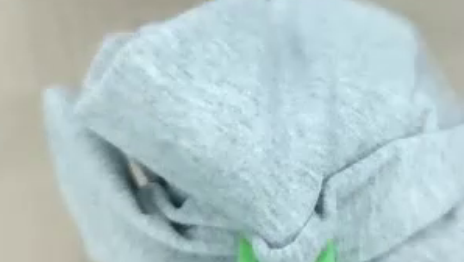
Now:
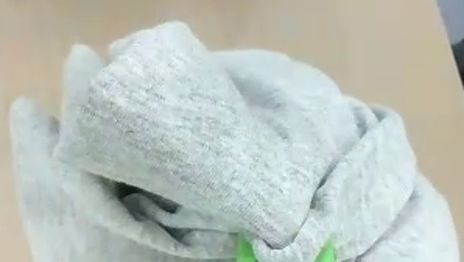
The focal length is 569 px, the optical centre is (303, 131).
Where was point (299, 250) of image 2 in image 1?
moved
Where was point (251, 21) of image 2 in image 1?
out of view
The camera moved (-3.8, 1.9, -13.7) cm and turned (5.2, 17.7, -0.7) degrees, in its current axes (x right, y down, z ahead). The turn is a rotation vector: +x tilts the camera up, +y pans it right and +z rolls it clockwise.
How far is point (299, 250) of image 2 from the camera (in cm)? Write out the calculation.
In image 1: it moved, so can't triangulate
Depth: about 12.4 cm
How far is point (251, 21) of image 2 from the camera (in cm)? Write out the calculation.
In image 1: out of view, so can't triangulate
Depth: about 51.3 cm
